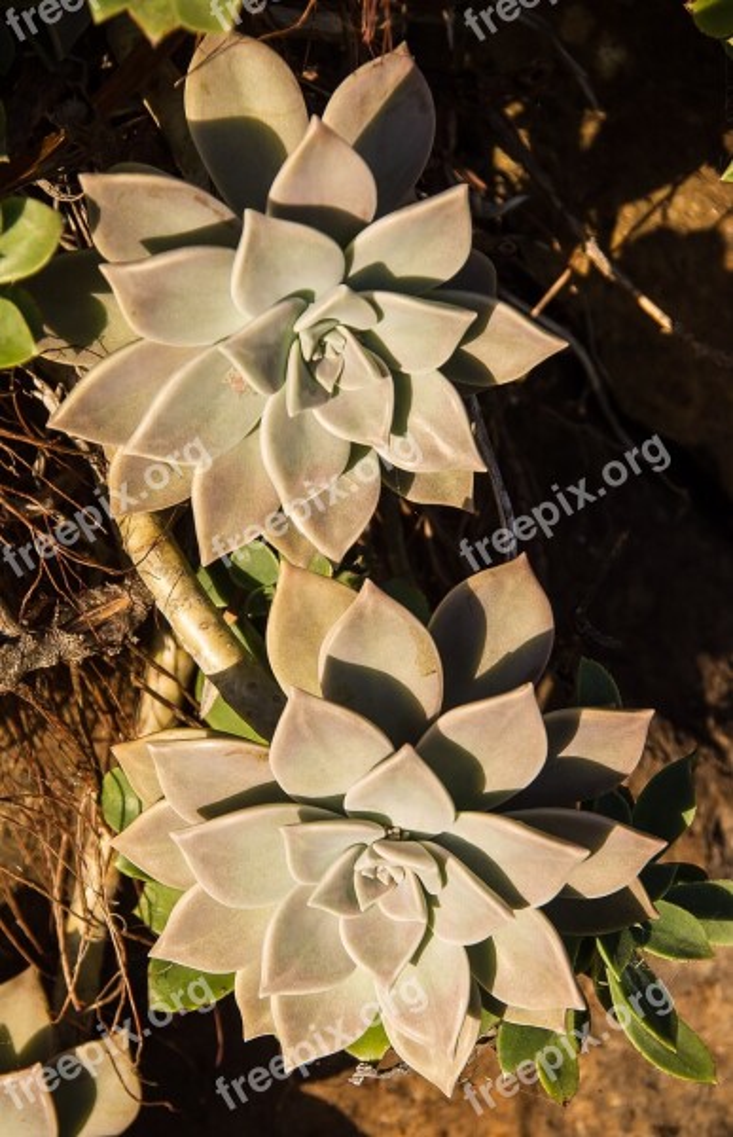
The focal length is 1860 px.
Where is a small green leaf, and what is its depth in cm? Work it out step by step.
Location: (660, 1054)
Edges: (608, 982), (715, 1081)
Apparent size = √((715 − 608)² + (1081 − 982)²) = 146 px
Real size ≈ 3.0 cm
Depth = focal length × real size / apparent size = 1860 × 3.0 / 146 = 38.2 cm
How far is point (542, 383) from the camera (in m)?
0.531
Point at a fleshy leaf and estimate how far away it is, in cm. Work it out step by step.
Location: (243, 116)
Edges: (233, 36), (254, 207)
Apparent size = √((254 − 233)² + (207 − 36)²) = 172 px
Real size ≈ 3.2 cm
Depth = focal length × real size / apparent size = 1860 × 3.2 / 172 = 34.6 cm
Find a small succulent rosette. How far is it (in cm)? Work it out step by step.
Location: (394, 827)
Edges: (194, 967), (648, 713)
Apparent size = √((648 − 194)² + (967 − 713)²) = 520 px
Real size ≈ 10.0 cm
Depth = focal length × real size / apparent size = 1860 × 10.0 / 520 = 35.8 cm
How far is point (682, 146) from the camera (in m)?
0.482
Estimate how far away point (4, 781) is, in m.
0.445
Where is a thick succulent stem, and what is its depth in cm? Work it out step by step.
Location: (199, 622)
Edges: (127, 516), (271, 734)
Apparent size = √((271 − 127)² + (734 − 516)²) = 261 px
Real size ≈ 5.6 cm
Depth = focal length × real size / apparent size = 1860 × 5.6 / 261 = 39.9 cm
